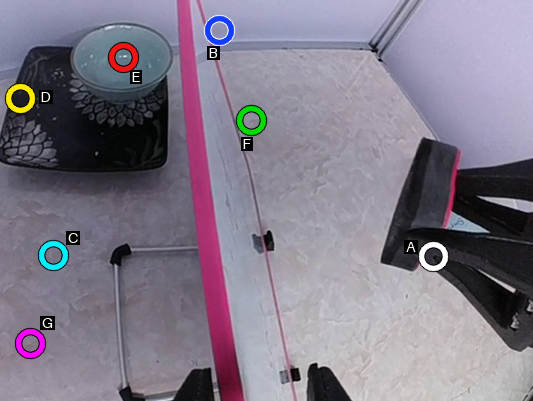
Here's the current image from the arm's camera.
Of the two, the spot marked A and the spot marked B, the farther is the spot marked B.
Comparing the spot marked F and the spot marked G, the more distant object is the spot marked F.
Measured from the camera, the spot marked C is 0.328 m away.
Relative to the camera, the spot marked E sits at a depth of 0.424 m.
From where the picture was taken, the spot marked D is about 0.371 m away.
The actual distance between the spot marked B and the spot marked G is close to 0.510 m.
